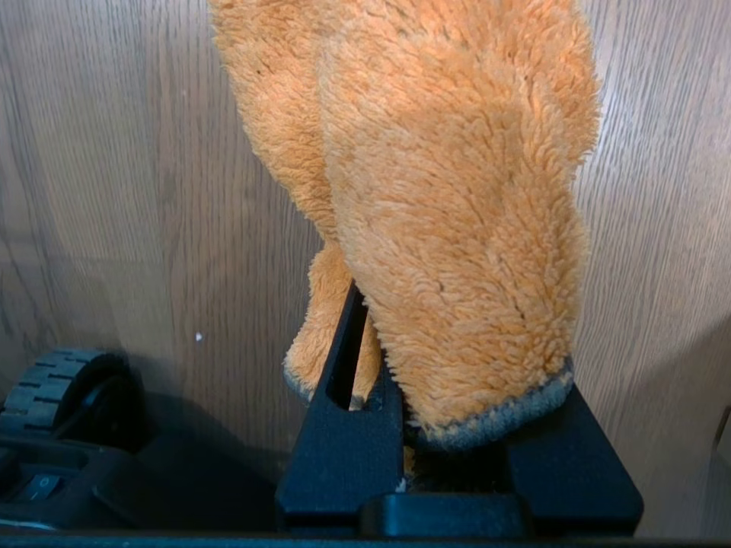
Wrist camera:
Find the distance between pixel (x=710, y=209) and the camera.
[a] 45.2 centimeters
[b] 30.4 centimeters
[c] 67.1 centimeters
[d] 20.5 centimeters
[a] 45.2 centimeters
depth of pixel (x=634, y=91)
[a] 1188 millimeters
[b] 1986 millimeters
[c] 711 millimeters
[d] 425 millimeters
[d] 425 millimeters
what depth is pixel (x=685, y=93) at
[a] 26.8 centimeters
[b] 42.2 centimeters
[b] 42.2 centimeters
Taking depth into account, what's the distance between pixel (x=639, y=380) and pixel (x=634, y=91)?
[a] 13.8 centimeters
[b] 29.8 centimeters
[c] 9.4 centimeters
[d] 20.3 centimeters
[b] 29.8 centimeters
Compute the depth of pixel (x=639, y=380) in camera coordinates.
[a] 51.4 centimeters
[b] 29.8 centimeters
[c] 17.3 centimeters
[a] 51.4 centimeters
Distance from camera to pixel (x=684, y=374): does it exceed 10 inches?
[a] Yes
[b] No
[a] Yes
